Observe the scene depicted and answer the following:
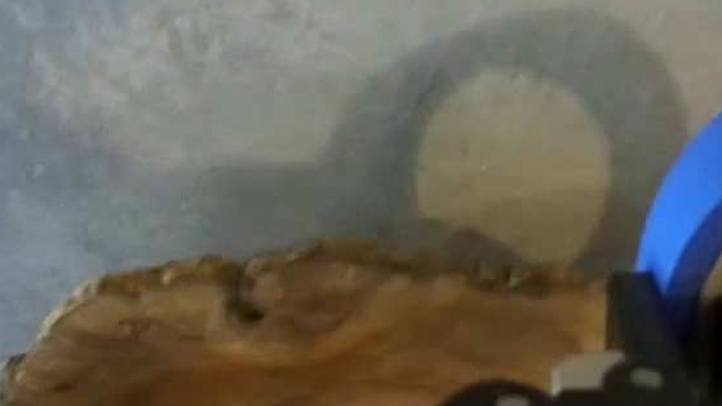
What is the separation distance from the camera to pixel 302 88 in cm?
25.7

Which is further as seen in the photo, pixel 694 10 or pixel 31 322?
pixel 31 322

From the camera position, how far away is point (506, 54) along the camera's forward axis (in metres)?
0.25

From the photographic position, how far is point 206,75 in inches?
10.02

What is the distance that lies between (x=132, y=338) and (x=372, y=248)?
0.213 feet

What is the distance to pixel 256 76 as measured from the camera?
255 mm

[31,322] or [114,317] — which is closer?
[114,317]

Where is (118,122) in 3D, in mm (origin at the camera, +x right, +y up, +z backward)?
(-62, 21, -261)

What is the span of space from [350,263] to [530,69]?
7.9cm

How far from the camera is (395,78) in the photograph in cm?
25.7

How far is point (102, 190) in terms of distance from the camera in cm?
27.3

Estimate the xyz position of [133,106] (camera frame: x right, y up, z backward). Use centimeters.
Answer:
(-5.8, 2.5, -25.9)

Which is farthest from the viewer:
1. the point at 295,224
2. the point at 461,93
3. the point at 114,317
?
the point at 295,224

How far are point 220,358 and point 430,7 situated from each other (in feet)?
0.36

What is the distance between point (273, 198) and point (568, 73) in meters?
0.09

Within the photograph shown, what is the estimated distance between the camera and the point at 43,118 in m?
0.26

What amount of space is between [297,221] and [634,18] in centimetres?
11.1

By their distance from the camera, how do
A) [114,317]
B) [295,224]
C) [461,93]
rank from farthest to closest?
[295,224] → [461,93] → [114,317]

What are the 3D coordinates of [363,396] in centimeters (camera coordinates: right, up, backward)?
(0.1, -6.1, -29.9)

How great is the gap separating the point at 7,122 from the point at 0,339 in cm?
7.5

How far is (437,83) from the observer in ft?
0.84

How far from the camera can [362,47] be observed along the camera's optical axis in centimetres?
25.1

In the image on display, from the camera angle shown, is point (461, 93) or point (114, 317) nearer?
point (114, 317)
